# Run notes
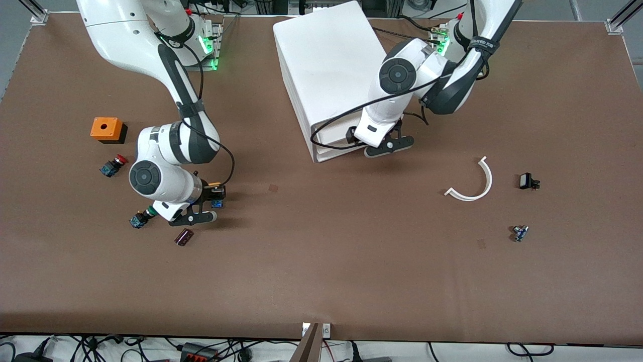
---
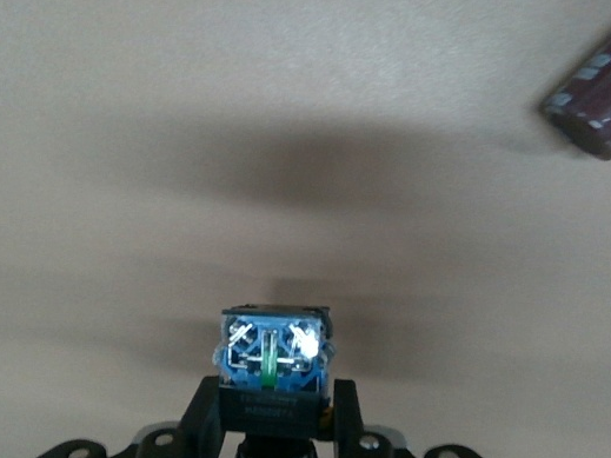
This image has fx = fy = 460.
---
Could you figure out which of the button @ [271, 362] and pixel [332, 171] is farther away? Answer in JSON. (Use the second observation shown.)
{"estimate": "pixel [332, 171]"}
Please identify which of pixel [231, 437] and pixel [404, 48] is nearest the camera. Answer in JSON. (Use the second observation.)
{"estimate": "pixel [404, 48]"}
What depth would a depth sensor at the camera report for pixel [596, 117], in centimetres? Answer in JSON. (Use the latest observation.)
{"estimate_cm": 14.5}
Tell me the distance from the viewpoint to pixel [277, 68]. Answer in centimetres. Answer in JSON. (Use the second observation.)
{"estimate_cm": 17.6}
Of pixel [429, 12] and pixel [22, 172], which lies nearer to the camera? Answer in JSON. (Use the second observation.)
{"estimate": "pixel [429, 12]"}
